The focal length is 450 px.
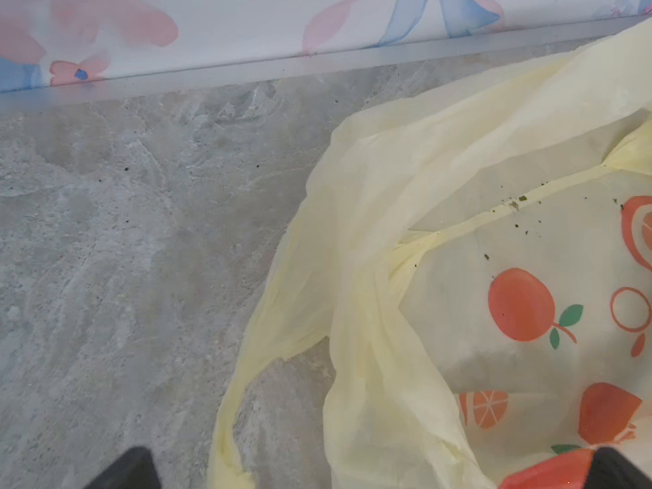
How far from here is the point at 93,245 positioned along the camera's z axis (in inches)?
11.05

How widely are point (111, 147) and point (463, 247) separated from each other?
0.779 ft

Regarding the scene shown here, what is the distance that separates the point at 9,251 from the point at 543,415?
1.042ft

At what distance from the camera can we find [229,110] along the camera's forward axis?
1.056 ft

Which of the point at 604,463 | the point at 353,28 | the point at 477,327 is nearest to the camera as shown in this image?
the point at 604,463

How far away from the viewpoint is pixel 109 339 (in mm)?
263

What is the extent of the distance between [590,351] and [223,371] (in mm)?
224

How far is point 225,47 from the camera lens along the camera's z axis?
1.132 feet

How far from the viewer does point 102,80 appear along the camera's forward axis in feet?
1.068

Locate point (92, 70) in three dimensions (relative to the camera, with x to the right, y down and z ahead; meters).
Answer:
(-0.164, -0.117, 0.334)

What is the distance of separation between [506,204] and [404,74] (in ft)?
0.413

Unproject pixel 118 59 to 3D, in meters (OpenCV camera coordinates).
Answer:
(-0.145, -0.124, 0.330)

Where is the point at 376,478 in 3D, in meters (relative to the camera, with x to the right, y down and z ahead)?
(0.027, 0.111, 0.239)

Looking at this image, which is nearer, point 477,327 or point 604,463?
point 604,463

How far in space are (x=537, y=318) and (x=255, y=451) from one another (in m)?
0.183

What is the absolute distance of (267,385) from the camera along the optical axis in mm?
260

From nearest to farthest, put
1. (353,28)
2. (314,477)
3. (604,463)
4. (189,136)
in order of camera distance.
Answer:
(604,463)
(314,477)
(189,136)
(353,28)

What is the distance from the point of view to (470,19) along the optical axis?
378 mm

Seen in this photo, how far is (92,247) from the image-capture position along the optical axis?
28.0 cm

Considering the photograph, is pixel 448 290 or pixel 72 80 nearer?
pixel 448 290

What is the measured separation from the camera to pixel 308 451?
249 millimetres

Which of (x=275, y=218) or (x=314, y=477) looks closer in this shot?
(x=314, y=477)

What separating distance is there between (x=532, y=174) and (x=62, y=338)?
31.4 centimetres
